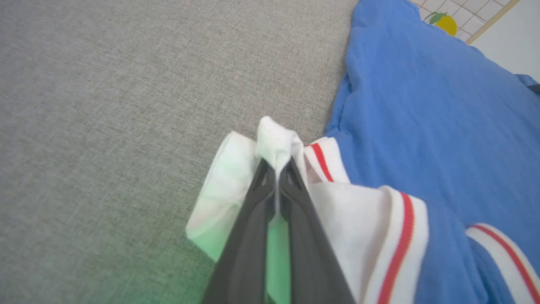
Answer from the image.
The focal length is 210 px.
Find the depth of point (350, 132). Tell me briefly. 12.4 cm from the camera.
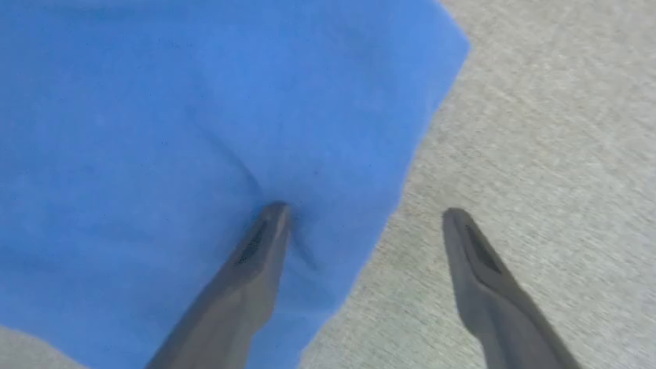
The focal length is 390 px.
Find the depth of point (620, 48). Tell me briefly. 12.2 cm from the camera.
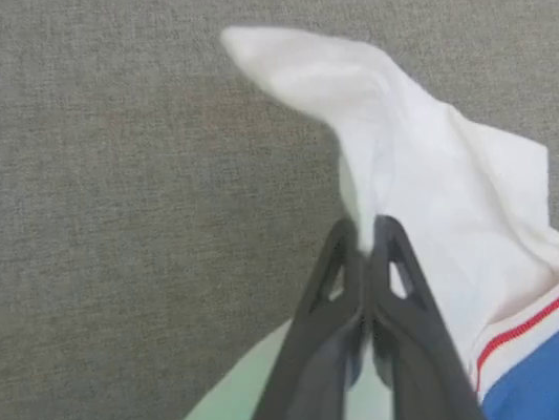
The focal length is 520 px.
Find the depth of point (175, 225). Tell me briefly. 17.0 cm from the camera.
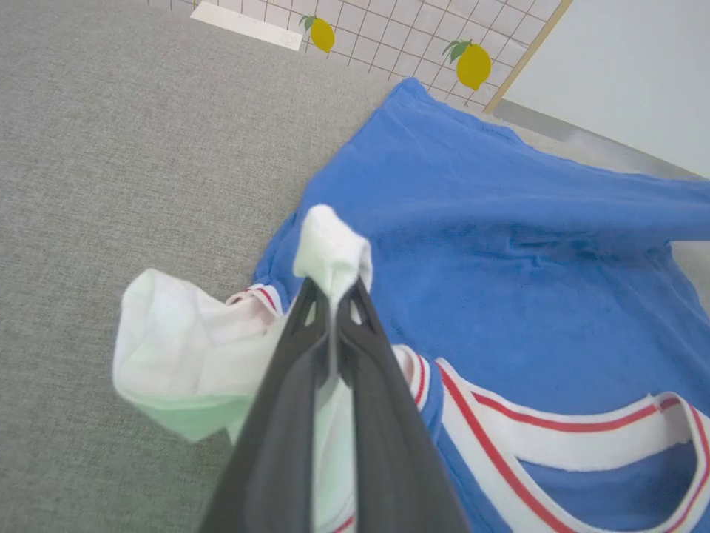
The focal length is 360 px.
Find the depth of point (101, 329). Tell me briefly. 14.3 cm from the camera.
